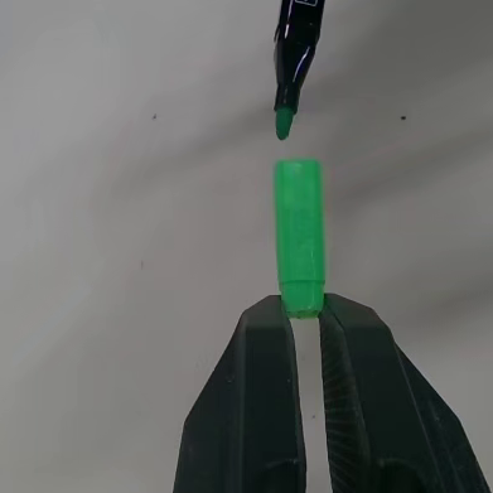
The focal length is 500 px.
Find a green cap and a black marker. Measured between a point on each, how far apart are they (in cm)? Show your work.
Green cap: at (298, 178), depth: about 9.9 cm
Black marker: at (293, 18), depth: about 12.0 cm
Gap across the image: about 4.3 cm
Depth gap = 12.0 - 9.9 = 2.1 cm
Total distance = sqrt(gap across the image^2 + depth gap^2) = sqrt(4.3^2 + 2.1^2) = 4.8 cm
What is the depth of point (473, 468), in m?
0.061
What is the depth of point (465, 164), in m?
0.172
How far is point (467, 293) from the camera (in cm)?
15.9
